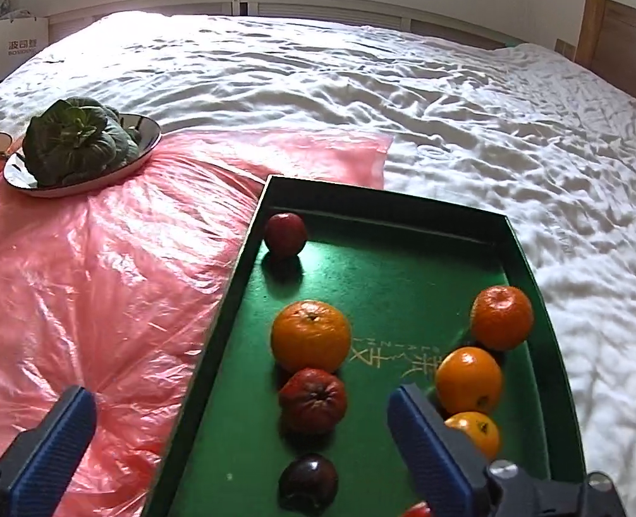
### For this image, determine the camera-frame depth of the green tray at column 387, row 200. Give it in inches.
Around 13.1 in.

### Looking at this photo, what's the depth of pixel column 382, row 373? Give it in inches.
8.9 in from the camera.

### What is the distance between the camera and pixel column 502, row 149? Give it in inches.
18.8 in or so.

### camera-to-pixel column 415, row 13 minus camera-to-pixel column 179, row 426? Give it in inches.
58.3 in.

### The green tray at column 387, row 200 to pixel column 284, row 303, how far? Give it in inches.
roughly 5.4 in

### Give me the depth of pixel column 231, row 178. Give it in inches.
Looks like 14.1 in.

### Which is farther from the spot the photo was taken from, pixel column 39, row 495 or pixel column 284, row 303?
Pixel column 284, row 303, by depth.

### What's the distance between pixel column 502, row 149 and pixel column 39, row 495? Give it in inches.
roughly 22.1 in

